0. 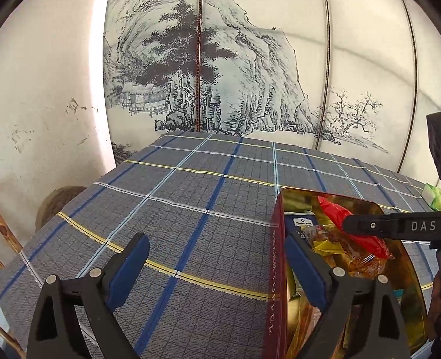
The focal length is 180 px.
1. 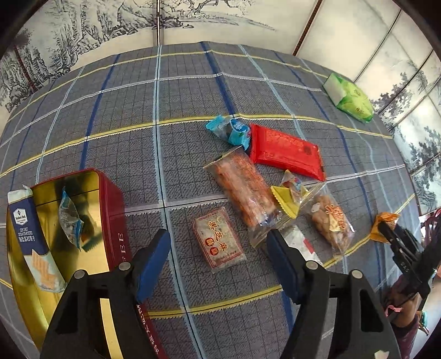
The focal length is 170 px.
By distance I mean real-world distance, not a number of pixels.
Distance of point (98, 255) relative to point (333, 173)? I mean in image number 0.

507 mm.

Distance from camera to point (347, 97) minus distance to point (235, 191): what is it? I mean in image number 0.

219 mm.

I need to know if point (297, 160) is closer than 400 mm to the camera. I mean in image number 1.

Yes.

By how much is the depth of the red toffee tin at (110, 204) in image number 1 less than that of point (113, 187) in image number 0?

172 mm.

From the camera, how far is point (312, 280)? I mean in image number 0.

76 mm.

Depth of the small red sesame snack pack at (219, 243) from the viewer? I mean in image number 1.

138 mm.

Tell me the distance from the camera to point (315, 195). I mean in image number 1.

186 mm.

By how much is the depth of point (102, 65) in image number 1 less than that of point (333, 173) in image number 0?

152 mm.

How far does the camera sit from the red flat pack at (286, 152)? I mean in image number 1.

199 mm.

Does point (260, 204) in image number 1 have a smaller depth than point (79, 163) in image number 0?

Yes.

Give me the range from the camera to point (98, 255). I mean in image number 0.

167 mm.

